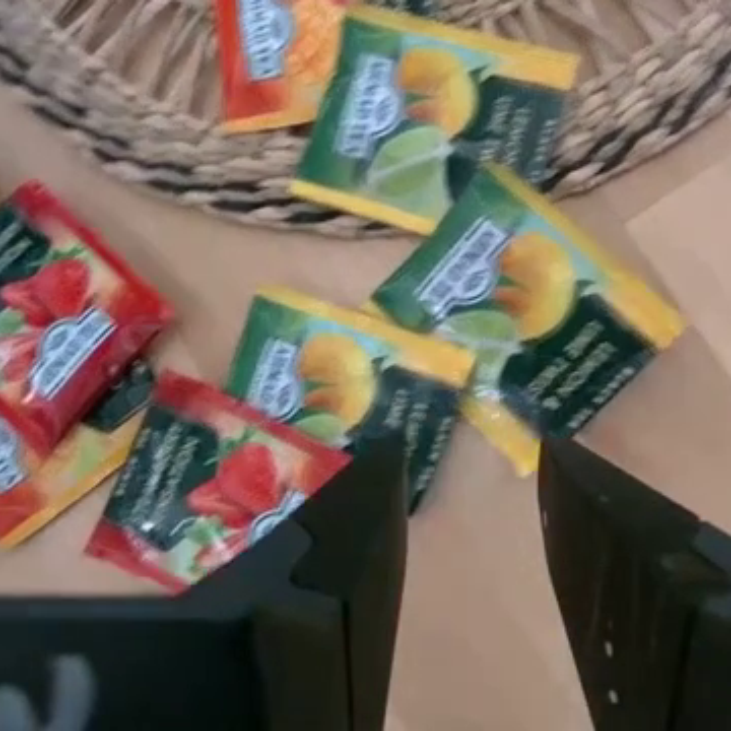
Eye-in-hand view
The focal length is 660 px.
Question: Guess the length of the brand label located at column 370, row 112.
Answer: About 3 cm.

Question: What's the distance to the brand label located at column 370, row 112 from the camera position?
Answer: About 21 cm.

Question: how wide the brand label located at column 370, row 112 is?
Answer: About 2 cm.

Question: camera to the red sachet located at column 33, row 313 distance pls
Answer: About 22 cm.

